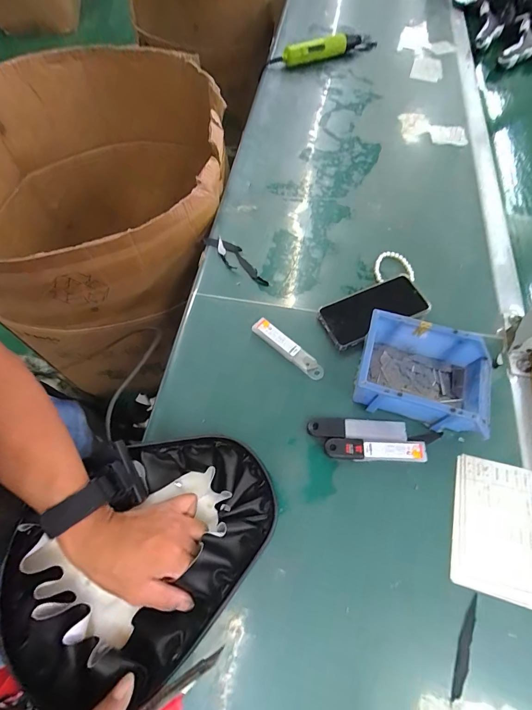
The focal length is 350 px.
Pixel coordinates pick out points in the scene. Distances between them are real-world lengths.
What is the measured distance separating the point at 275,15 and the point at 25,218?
1.014 meters

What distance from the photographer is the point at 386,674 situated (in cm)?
35.6

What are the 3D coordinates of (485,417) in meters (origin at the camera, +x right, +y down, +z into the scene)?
(0.279, 0.080, 0.445)

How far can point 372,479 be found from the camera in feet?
1.438

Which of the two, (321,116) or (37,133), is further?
(37,133)

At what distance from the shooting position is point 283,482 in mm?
450

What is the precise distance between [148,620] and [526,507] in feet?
1.463

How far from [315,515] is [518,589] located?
23.7 centimetres

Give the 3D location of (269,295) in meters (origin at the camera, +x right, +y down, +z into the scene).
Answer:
(0.006, -0.097, 0.572)

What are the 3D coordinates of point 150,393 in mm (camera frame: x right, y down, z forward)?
(-395, 130, 1194)

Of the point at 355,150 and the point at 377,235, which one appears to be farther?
the point at 355,150

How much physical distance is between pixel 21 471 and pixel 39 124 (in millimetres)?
996

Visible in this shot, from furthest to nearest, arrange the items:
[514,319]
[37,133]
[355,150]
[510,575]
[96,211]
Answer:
1. [96,211]
2. [37,133]
3. [355,150]
4. [514,319]
5. [510,575]

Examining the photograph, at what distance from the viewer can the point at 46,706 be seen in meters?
0.304

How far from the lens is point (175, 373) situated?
55.5 cm

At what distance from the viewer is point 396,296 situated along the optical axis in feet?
1.809

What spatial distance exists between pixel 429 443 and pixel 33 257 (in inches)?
25.10

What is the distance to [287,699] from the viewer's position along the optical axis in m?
0.348

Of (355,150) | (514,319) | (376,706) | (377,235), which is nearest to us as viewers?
(376,706)

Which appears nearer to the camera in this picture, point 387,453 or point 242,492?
point 242,492

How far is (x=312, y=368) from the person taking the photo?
0.507 m

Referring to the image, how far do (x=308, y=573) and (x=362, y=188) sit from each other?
2.114ft

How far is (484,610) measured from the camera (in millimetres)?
385
